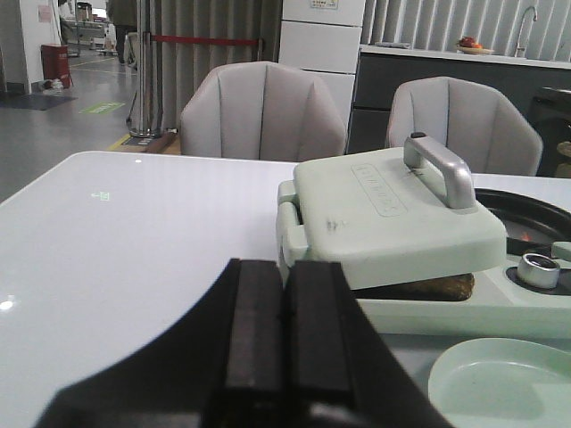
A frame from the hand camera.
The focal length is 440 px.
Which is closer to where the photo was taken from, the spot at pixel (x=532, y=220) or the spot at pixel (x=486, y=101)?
The spot at pixel (x=532, y=220)
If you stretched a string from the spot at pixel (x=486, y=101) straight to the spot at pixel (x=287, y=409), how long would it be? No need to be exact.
~1492 mm
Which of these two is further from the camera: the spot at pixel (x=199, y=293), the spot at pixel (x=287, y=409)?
The spot at pixel (x=199, y=293)
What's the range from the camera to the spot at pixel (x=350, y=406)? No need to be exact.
~67 mm
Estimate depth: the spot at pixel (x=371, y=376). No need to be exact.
~74 mm
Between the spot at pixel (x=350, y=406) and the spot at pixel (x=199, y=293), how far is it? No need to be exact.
~408 mm
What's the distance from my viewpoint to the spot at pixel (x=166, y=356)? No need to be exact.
~73 mm
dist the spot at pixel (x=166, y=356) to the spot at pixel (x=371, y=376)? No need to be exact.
~34 mm
